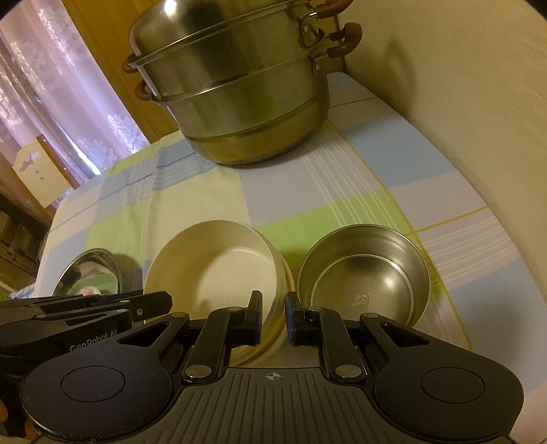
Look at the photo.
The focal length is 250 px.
[INFO] the spot at (90,186) depth value: 551 mm
[INFO] 3D distance between the spot at (55,227) and the spot at (104,274): 373 mm
[INFO] camera-to-spot at (106,195) distance: 491 mm
[INFO] the spot at (233,190) z distance from camera: 371 mm
[INFO] depth reading for the spot at (55,227): 507 mm
[INFO] depth order the spot at (347,202) vs the spot at (392,419) - farther: the spot at (347,202)
[INFO] viewer distance to the spot at (104,274): 338 mm
[INFO] distance between the spot at (233,190) and the spot at (392,419): 359 mm
